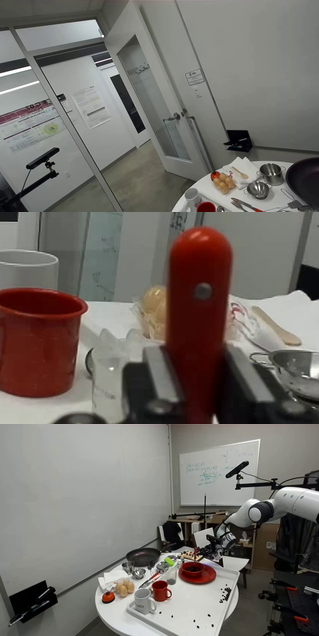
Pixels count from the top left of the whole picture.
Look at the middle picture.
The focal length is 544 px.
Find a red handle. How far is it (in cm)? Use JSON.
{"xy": [200, 308], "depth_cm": 15.4}
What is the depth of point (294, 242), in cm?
118.7
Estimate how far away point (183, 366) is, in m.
0.161
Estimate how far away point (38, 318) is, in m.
0.456
